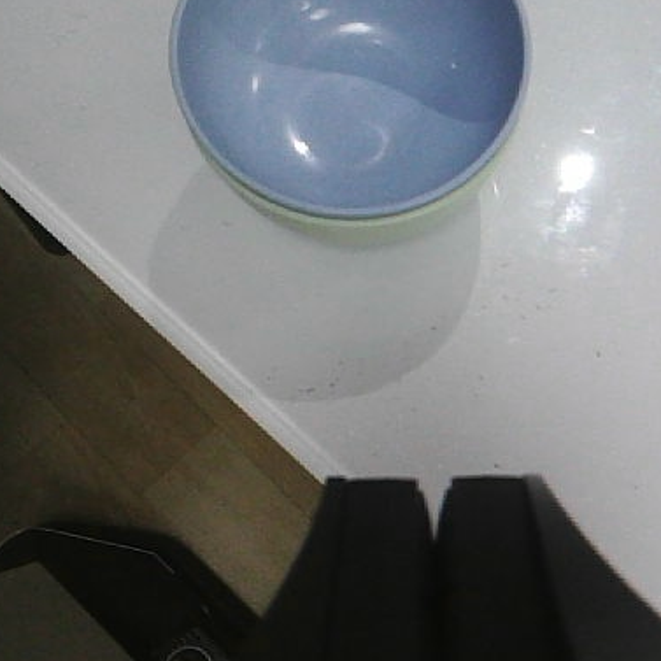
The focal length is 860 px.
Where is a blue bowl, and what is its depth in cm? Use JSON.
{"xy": [348, 41], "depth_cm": 39.2}
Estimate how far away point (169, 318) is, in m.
0.37
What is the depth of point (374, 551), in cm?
9.5
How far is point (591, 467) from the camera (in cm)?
35.0
